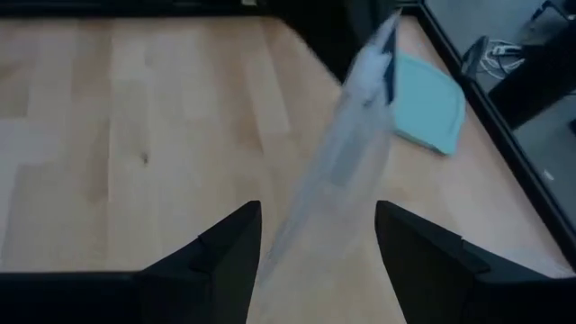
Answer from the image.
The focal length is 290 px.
Relative to the camera, is point (26, 154) nearer than point (465, 186)? (yes/no)
Yes
please estimate depth for point (286, 160)
Use inches. Answer in a sentence.
Its depth is about 14.4 inches.
If I'm looking through this camera, how far away is the matt pale-teal lid @ (427, 104), in inches? Answer in a sentence.
The matt pale-teal lid @ (427, 104) sits about 17.8 inches away.
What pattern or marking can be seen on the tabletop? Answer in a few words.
Wood grain with joined strips
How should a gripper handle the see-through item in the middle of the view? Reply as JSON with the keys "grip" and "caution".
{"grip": "Close the fingers gently around its middle, keeping it lined up between them.", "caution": "It looks thin and flexible, so avoid squeezing hard or snagging it."}
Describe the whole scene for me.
Two dark gripper fingers reach in from the bottom of the view over a light wooden tabletop, with a blurry translucent item upright or hanging between them. A flat, pale-teal object with rounded corners lies on the table behind it. Beyond the table's dark edge at the right there are some cables and a grey surface.
I'm wondering how far point (26, 154) is from the matt pale-teal lid @ (427, 104). Use inches. Tell me briefly.
About 20.6 inches, straight-line.
